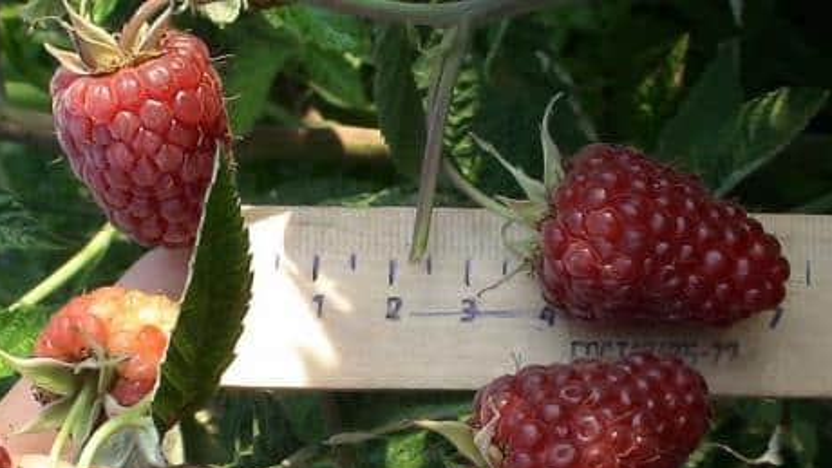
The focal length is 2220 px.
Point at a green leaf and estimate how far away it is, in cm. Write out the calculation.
Position in the image: (208, 302)
Opposite edges: (183, 418), (226, 154)
Apparent span = √((226 - 183)² + (418 - 154)²) = 267 px
True span ≈ 3.4 cm
Depth = focal length × true span / apparent span = 2220 × 3.4 / 267 = 28.3 cm
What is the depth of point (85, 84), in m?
0.298
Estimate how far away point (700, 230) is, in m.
0.310
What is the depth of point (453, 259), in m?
0.337
